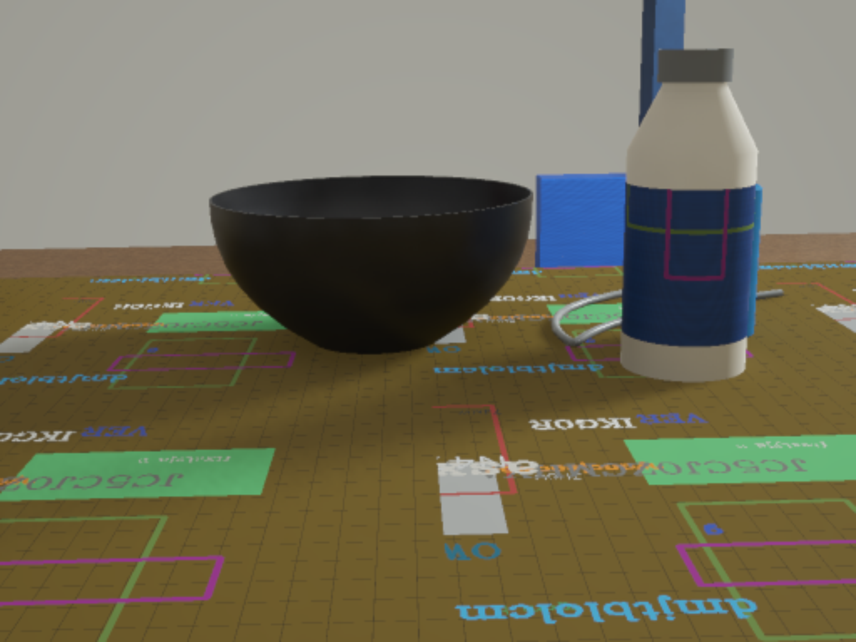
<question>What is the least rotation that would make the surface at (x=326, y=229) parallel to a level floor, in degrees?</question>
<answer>about 88°</answer>
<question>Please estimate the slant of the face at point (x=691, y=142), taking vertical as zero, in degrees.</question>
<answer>about 27°</answer>
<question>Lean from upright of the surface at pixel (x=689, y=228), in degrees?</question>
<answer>about 0°</answer>
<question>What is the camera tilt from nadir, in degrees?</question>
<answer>about 76°</answer>
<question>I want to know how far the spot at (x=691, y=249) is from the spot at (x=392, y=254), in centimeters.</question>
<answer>about 12 cm</answer>
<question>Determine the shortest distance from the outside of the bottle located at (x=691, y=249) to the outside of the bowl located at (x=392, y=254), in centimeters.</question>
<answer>about 4 cm</answer>
